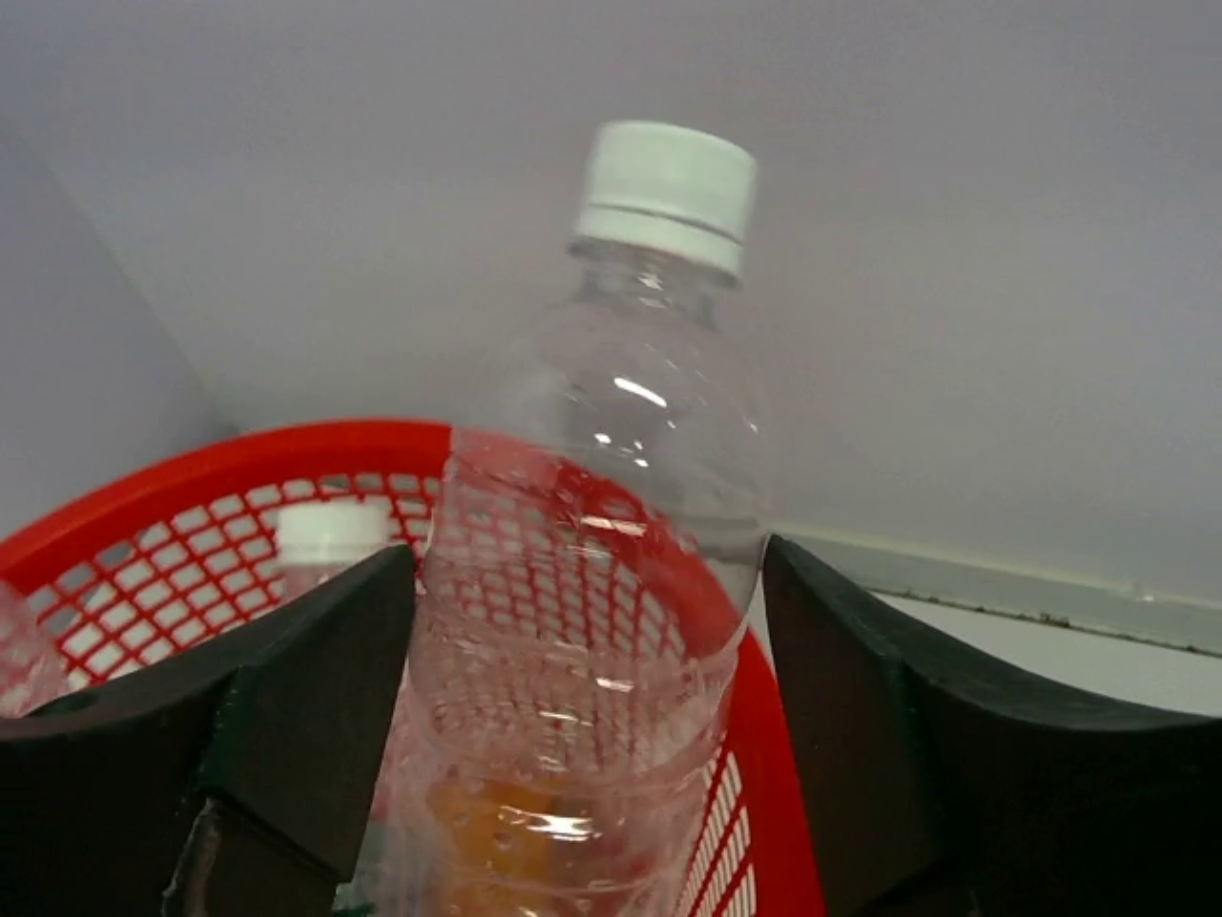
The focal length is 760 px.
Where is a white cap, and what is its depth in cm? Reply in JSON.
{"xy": [325, 530], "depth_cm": 21.4}
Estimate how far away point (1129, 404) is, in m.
0.321
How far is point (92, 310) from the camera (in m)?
0.478
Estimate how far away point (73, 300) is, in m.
0.467
